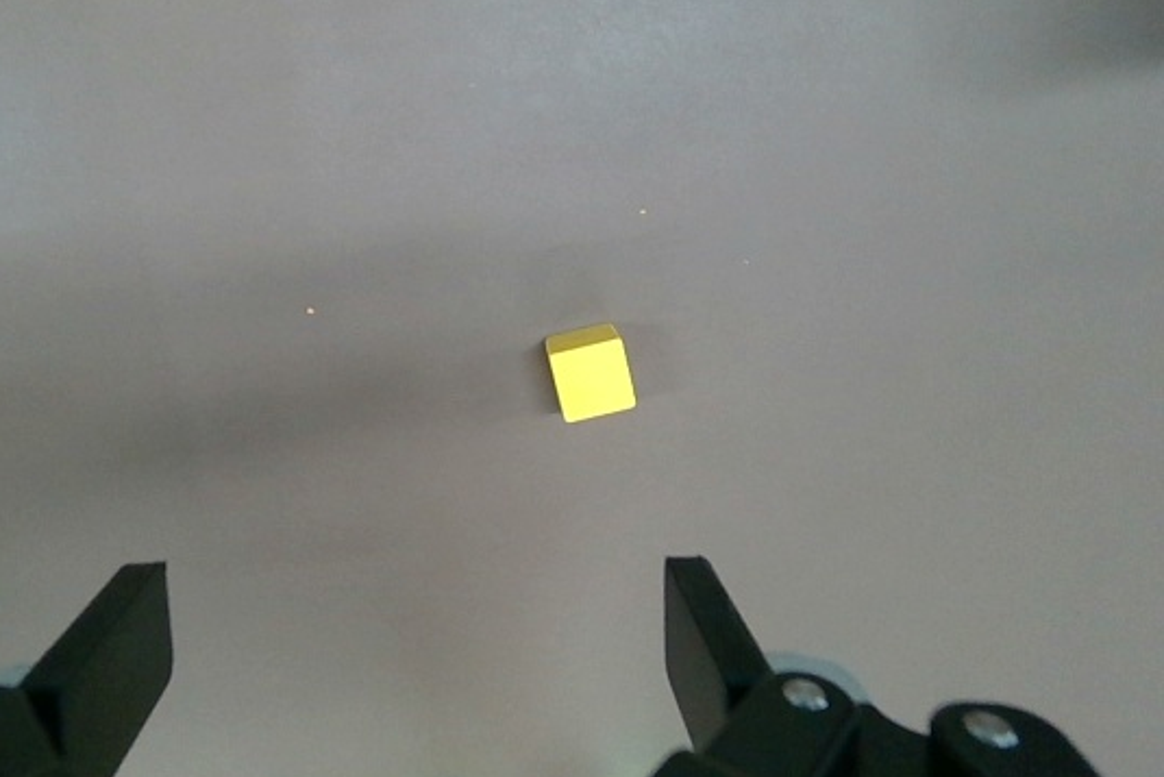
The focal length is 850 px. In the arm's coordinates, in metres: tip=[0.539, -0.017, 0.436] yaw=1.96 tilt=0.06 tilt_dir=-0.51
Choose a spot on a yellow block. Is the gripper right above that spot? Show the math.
Yellow block: pixel (590, 373)
Going straight down, the gripper lands at: (481, 257)
Gap right in the image ≈ 0.072 m
Gap up in the image ≈ -0.072 m
Image right, in the arm's axes = (cos(yaw), sin(yaw)) = (cos(1.96), sin(1.96)) = (-0.379, 0.925)
Image up, in the arm's axes = (-sin(yaw), cos(yaw)) = (-0.925, -0.379)
Move = gap right × image right + gap up × image up = 0.072 × (-0.379, 0.925) + (-0.072) × (-0.925, -0.379) = (0.039, 0.094) m
Goal = tip + move = (0.539, -0.017) + (0.039, 0.094) = (0.578, 0.077) m
Distance to move = √(0.039² + 0.094²) = 0.102 m
Lined up (within 0.02 m)? 0.102 ≥ 0.02, so no
